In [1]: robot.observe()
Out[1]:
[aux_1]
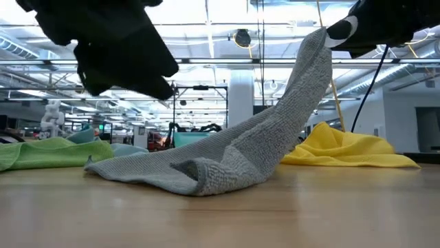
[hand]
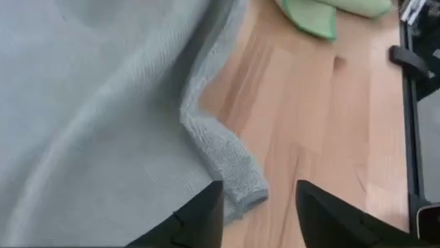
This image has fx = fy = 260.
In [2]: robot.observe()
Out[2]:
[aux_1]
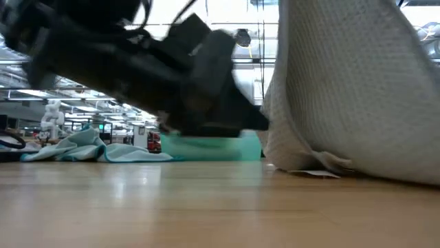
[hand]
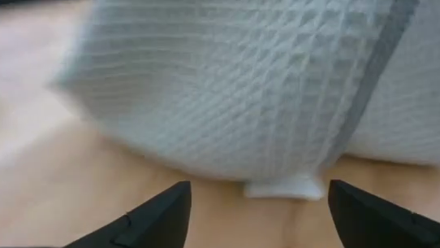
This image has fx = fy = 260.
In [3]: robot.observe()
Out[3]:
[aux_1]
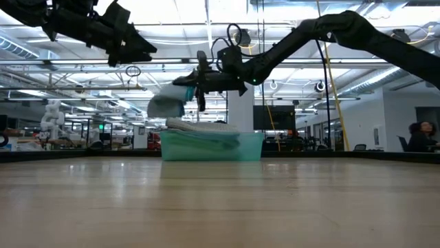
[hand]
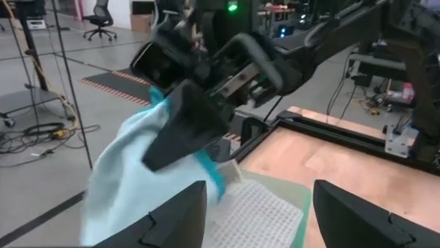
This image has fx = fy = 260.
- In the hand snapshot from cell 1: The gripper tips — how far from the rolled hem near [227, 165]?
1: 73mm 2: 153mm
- 1
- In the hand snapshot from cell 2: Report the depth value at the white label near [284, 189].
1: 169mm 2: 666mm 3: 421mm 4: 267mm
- 1
